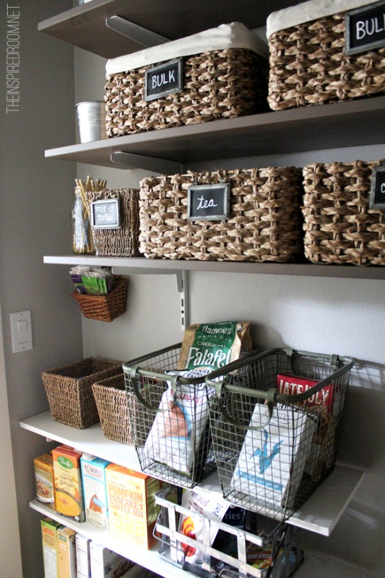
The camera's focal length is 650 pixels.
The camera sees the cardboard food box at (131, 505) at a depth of 1.59 metres.
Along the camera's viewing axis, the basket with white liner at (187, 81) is 1.34 metres out.
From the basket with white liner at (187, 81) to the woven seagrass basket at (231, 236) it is 0.33 metres.
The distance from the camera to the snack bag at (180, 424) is 1.38 metres.
